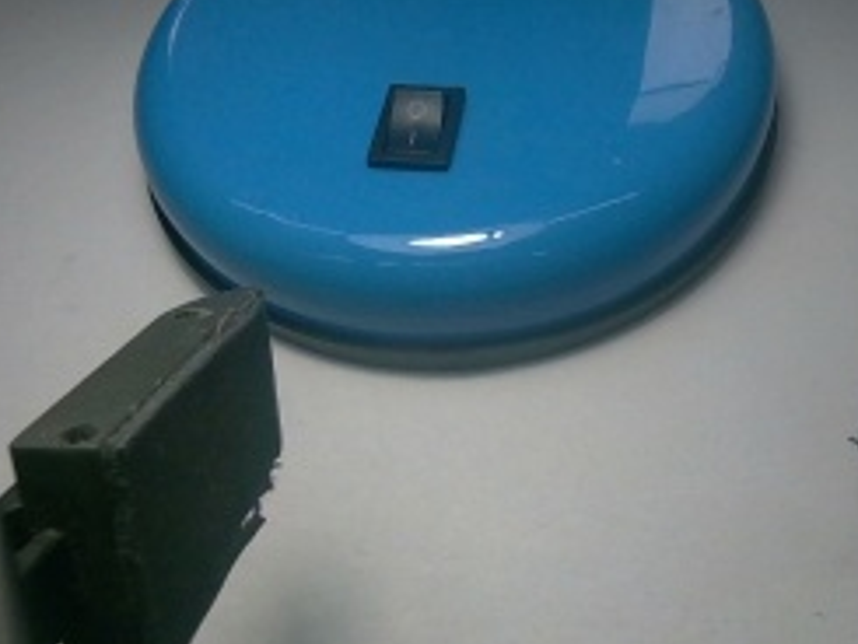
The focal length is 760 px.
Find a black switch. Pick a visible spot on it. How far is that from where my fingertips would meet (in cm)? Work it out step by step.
Where the fingertips would meet: pixel (577, 379), depth ≈ 11.2 cm
Black switch: pixel (414, 124), depth ≈ 14.0 cm
Ahead = object depth − fingertip depth = 14.0 − 11.2 = 2.8 cm
Right of the fingertips ≈ -2.8 cm
Down from the fingertips ≈ -4.5 cm
Distance = √(ahead² + right² + down²) = √(2.8² + (-2.8)² + (-4.5)²) = 6.0 cm
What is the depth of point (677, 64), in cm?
14.9
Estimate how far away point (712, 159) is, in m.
0.14
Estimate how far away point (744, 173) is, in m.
0.15
